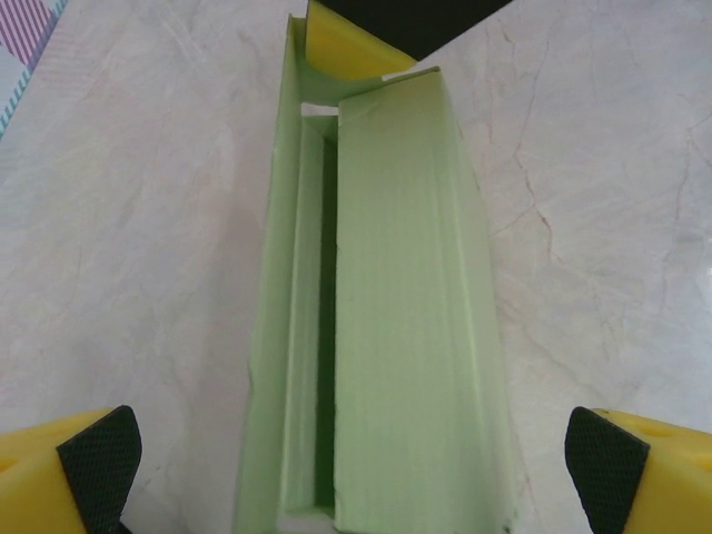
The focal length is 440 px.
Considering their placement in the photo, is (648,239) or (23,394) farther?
(23,394)

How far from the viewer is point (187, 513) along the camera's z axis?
22.0cm

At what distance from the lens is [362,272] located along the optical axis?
0.444 ft

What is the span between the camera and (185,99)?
0.358 meters

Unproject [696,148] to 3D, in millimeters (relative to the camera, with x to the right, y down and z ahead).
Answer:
(178, -61, 221)

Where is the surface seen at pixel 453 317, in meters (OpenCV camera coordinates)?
(0.029, 0.014, 0.122)

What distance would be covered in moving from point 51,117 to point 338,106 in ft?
1.221

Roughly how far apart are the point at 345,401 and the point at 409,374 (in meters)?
0.020

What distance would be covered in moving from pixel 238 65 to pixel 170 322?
219 millimetres

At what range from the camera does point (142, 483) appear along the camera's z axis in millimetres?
233

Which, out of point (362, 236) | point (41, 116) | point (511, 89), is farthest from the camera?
point (41, 116)

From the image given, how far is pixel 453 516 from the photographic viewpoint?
0.344 feet

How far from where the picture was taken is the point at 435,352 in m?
0.120

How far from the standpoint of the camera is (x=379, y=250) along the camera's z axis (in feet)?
0.447

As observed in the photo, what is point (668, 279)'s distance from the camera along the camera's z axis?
200 mm

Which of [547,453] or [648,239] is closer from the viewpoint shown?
[547,453]

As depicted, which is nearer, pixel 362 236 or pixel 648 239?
pixel 362 236

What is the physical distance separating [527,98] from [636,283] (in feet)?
0.419

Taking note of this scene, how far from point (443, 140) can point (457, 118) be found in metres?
0.144

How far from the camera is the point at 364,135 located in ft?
0.507

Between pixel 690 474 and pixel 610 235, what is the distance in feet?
0.595

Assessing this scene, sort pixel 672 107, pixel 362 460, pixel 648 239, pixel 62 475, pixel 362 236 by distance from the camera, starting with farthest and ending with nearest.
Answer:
pixel 672 107, pixel 648 239, pixel 362 236, pixel 362 460, pixel 62 475

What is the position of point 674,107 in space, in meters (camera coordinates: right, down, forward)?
(0.176, -0.087, 0.234)
